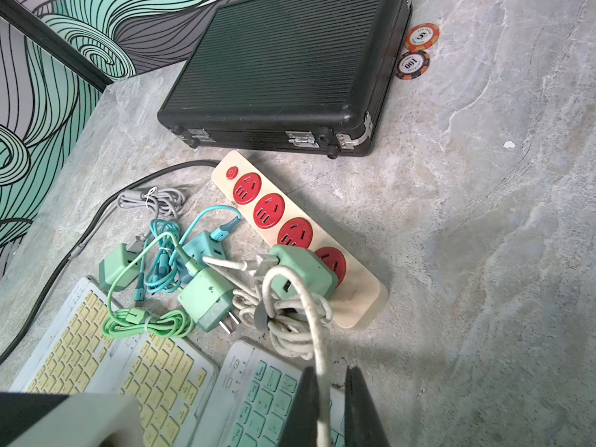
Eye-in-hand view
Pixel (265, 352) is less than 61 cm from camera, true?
yes
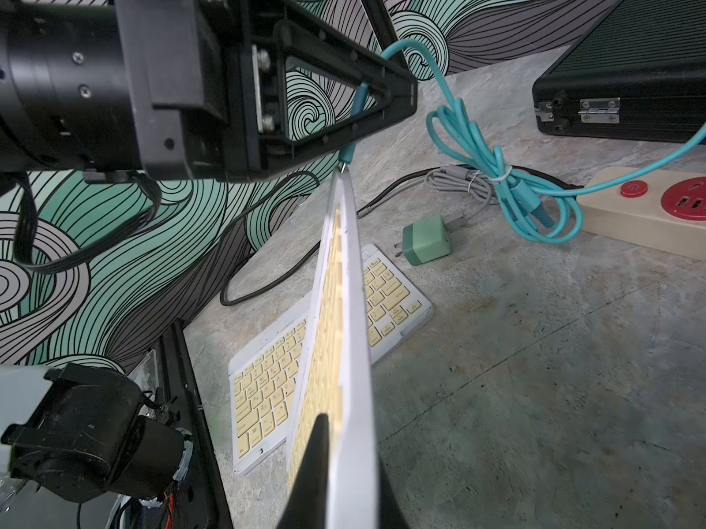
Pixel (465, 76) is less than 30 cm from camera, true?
no
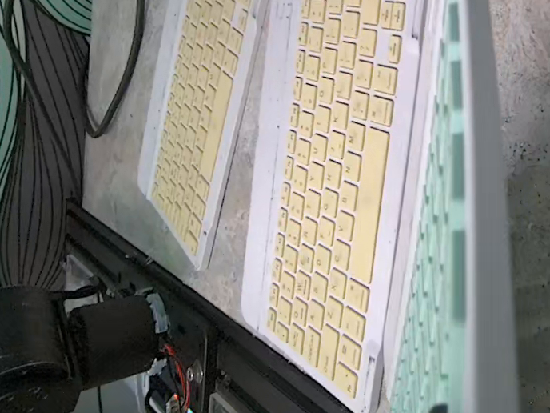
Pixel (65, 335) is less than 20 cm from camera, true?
no
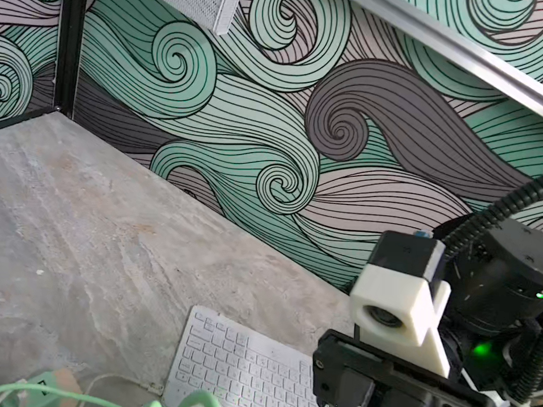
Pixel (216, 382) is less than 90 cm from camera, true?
yes
